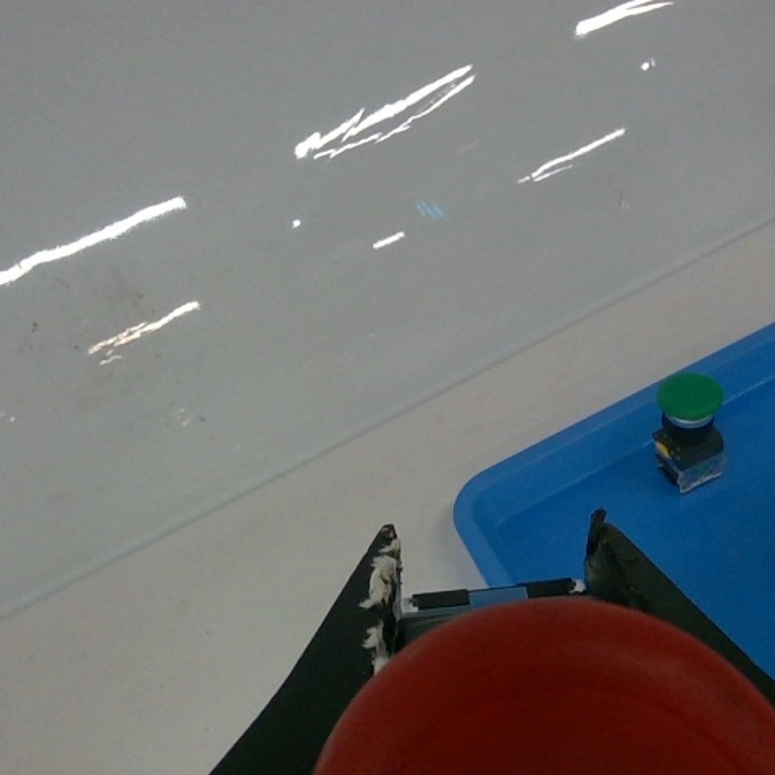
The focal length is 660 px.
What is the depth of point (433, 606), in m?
0.09
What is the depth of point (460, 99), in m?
0.53
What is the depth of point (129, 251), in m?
0.48
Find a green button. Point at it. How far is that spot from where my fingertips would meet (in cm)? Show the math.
Where the fingertips would meet: pixel (499, 553), depth ≈ 10.0 cm
Green button: pixel (690, 396), depth ≈ 39.0 cm
Ahead = object depth - fingertip depth = 39.0 - 10.0 = 29.0 cm
Right of the fingertips ≈ 13.9 cm
Down from the fingertips ≈ -2.8 cm
Straight-line distance = √(ahead² + right² + down²) = √(29.0² + 13.9² + (-2.8)²) = 32.3 cm
